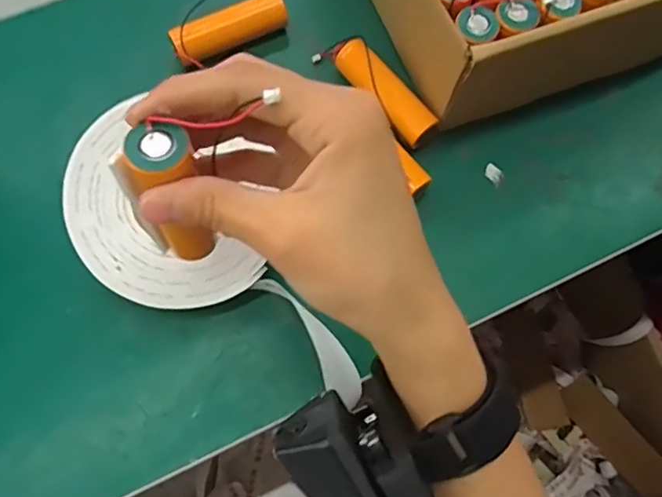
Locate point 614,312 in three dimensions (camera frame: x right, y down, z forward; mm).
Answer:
(366, 83, 724)

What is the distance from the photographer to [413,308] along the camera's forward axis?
0.186m

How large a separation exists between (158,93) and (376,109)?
0.231ft

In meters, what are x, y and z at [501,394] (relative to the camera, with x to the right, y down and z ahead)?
(0.062, 0.053, 0.203)

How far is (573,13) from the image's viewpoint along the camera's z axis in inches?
11.03

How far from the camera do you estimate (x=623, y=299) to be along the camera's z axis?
28.25 inches

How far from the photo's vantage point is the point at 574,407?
0.822 m

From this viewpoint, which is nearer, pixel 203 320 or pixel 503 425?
pixel 503 425

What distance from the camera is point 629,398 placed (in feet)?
2.646

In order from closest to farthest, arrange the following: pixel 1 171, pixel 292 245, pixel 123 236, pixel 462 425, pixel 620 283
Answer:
pixel 292 245 → pixel 462 425 → pixel 123 236 → pixel 1 171 → pixel 620 283

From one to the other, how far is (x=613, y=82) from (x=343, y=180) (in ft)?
0.865

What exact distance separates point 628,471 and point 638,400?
9.9cm

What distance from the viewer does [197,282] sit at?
28.3cm

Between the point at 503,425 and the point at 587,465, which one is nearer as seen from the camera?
the point at 503,425

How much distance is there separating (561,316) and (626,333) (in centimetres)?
14.4

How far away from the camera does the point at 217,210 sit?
182mm

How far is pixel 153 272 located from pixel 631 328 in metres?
0.637

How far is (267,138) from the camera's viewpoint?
0.219 metres

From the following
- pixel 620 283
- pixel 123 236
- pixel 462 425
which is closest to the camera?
pixel 462 425

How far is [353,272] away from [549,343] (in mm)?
744

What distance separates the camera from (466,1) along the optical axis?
280 millimetres

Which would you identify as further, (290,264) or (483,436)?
(483,436)

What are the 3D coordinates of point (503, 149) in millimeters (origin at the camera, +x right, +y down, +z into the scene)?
(104, -59, 338)
